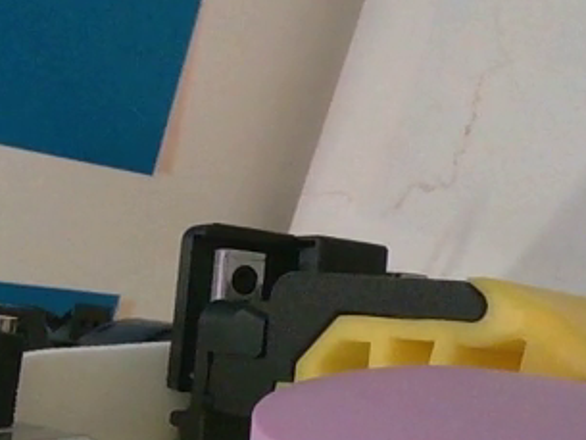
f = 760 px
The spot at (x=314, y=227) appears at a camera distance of 70.8 cm.
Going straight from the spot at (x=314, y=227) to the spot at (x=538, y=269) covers 27.7 cm.
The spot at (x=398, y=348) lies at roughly 11.4 cm from the camera.
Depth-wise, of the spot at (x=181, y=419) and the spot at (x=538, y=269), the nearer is the spot at (x=181, y=419).
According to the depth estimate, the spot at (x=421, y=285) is 11.2 cm from the camera.
